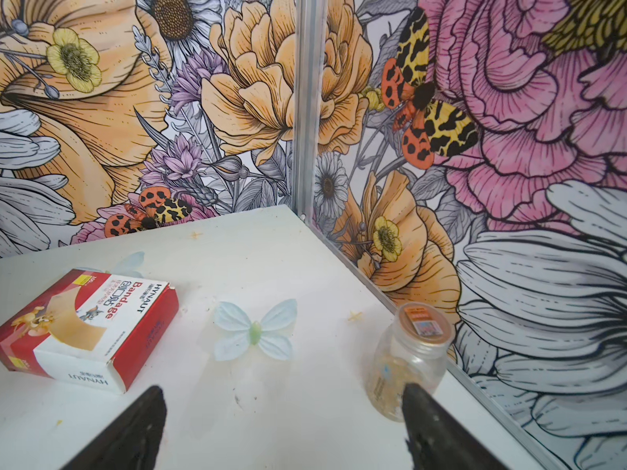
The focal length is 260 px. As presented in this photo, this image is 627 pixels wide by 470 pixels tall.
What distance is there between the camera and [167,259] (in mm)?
385

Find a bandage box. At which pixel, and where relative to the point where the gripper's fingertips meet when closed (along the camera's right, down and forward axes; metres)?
(84, 329), offset (-0.211, 0.031, 0.134)

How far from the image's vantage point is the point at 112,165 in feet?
1.290

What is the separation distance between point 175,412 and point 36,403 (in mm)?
131

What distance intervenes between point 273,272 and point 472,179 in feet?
0.857

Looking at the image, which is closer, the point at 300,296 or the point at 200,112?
the point at 300,296

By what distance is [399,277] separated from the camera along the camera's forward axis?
1.330 feet

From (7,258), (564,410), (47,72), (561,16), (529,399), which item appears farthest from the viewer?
(7,258)

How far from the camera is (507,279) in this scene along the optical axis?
282mm

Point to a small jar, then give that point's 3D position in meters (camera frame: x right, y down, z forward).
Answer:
(412, 366), at (0.072, 0.092, 0.203)

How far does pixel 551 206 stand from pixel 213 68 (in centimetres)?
45.6

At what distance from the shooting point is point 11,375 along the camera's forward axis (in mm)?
223

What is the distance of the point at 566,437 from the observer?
0.262 metres

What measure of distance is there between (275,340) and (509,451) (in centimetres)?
21.9

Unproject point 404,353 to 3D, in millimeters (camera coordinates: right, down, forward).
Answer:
(67, 83, 204)

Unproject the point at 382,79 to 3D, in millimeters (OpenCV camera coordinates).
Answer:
(87, -189, 366)

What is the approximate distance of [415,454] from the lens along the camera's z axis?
0.087 meters

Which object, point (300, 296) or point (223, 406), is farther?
point (300, 296)

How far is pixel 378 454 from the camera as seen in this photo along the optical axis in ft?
0.706
